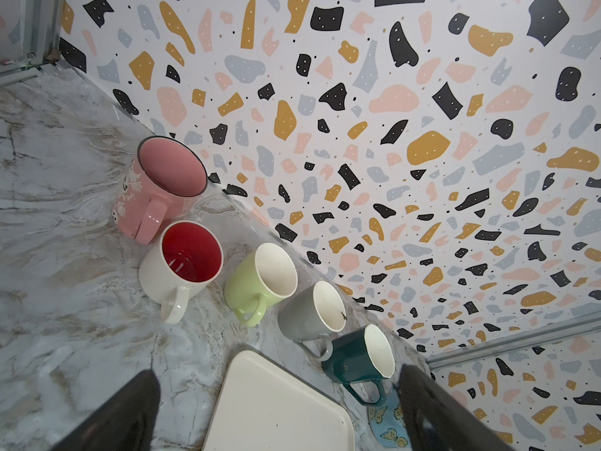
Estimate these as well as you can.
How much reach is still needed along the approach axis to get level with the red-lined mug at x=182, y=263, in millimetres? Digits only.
259
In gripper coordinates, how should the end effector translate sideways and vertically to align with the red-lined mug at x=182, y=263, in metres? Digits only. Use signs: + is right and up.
-0.145, -0.118
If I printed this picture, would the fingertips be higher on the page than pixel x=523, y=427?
yes
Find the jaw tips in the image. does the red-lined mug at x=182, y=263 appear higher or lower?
higher
